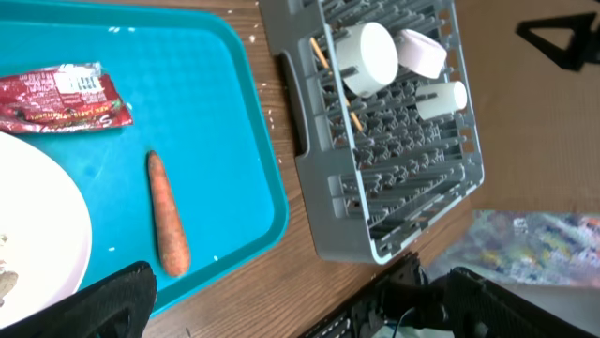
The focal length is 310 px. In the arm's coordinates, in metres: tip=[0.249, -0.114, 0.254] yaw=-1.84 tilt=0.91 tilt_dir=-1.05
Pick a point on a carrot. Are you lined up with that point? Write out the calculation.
Carrot: pixel (173, 249)
Going straight down, the gripper lands at: (112, 232)
Gap right in the picture ≈ 0.051 m
Gap up in the picture ≈ -0.017 m
Picture right, in the arm's axes = (cos(yaw), sin(yaw)) = (cos(-1.84), sin(-1.84)) = (-0.266, -0.964)
Picture up, in the arm's axes = (-sin(yaw), cos(yaw)) = (0.964, -0.266)
Move = gap right * picture right + gap up * picture up = 0.051 * (-0.266, -0.964) + (-0.017) * (0.964, -0.266) = (-0.030, -0.045) m
New position = tip + move = (0.249, -0.114) + (-0.030, -0.045) = (0.219, -0.159) m
Length of the move = sqrt((-0.030)^2 + (-0.045)^2) = 0.054 m
Lined up (within 0.02 m)? 0.054 >= 0.02, so no
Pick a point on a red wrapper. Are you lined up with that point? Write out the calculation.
Red wrapper: pixel (61, 99)
Going straight down, the gripper lands at: (112, 232)
Gap right in the picture ≈ -0.051 m
Gap up in the picture ≈ 0.117 m
Picture right, in the arm's axes = (cos(yaw), sin(yaw)) = (cos(-1.84), sin(-1.84)) = (-0.266, -0.964)
Picture up, in the arm's axes = (-sin(yaw), cos(yaw)) = (0.964, -0.266)
Move = gap right * picture right + gap up * picture up = -0.051 * (-0.266, -0.964) + 0.117 * (0.964, -0.266) = (0.126, 0.018) m
New position = tip + move = (0.249, -0.114) + (0.126, 0.018) = (0.375, -0.096) m
Length of the move = sqrt(0.126^2 + 0.018^2) = 0.127 m
Lined up (within 0.02 m)? 0.127 >= 0.02, so no
